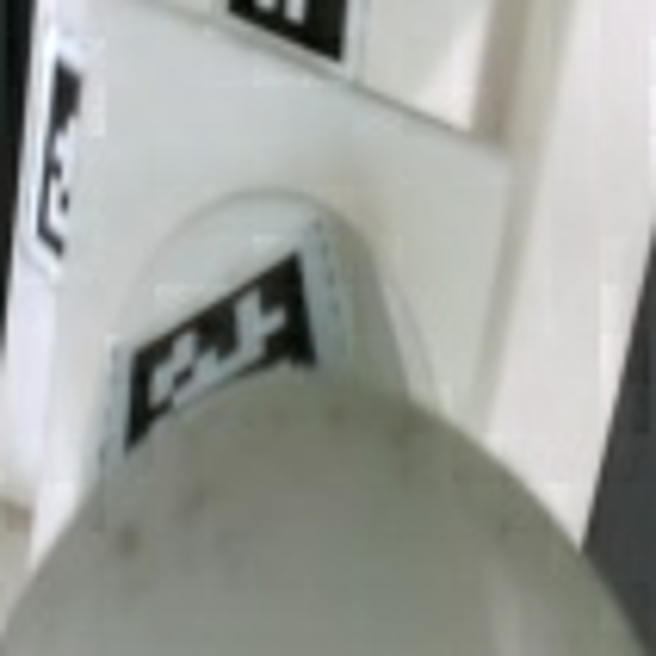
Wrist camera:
**Question:** I'm checking: pixel (x=467, y=95) further than 75 millimeters from the camera? Return a boolean.
**Answer:** True

**Question:** What's the distance from my viewpoint to pixel (x=392, y=108) in mm?
**Answer:** 130

**Question:** Measure how much further back pixel (x=21, y=560) is relative to pixel (x=225, y=287). Give it in mm.
**Answer:** 74

**Question:** Tell me if pixel (x=176, y=139) is beyond 90 millimeters from the camera. Return a boolean.
**Answer:** True

**Question:** What's the as-the-crow-flies distance from pixel (x=133, y=621) to pixel (x=225, y=287) in mm?
**Answer:** 52

**Question:** What's the depth of pixel (x=102, y=293) in this frame in mm?
**Answer:** 129

**Question:** I need the actual distance from pixel (x=392, y=108) to pixel (x=467, y=95), not the on-screen one. Give it in mm.
**Answer:** 50

